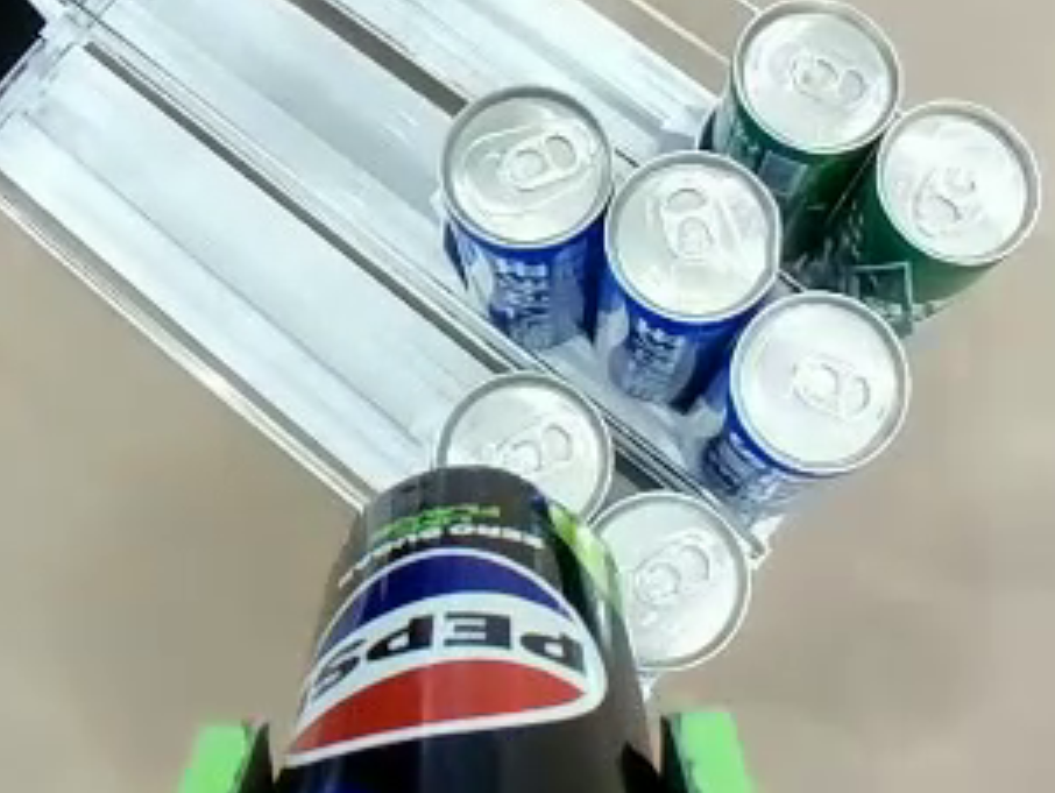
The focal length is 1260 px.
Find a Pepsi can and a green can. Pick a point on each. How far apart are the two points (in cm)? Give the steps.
Pepsi can: pixel (693, 228), depth ≈ 35.5 cm
Green can: pixel (941, 211), depth ≈ 35.0 cm
Offset across the image ≈ 7.5 cm
Depth offset = 35.5 - 35.0 = 0.5 cm
Straight-line distance = √(offset across the image² + depth offset²) = √(7.5² + 0.5²) = 7.5 cm
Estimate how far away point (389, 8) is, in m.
0.521
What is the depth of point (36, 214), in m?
0.518
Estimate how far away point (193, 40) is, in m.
0.526
